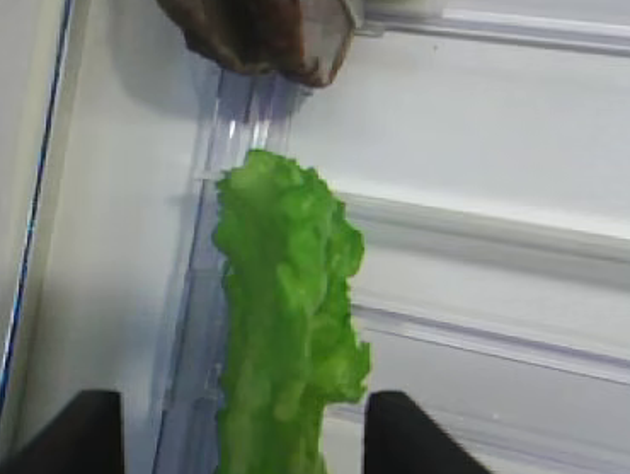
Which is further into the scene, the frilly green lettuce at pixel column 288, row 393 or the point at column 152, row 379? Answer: The point at column 152, row 379.
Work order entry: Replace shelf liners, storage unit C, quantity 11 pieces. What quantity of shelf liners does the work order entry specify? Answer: 11 pieces
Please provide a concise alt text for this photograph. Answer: A bright green, leafy item is seen between two dark gripper fingers, against a pale background with clear plastic strips.
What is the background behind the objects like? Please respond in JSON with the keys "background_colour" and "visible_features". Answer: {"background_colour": "white", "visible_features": ["clear plastic strips", "pale panels"]}
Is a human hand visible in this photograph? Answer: No, none is visible.
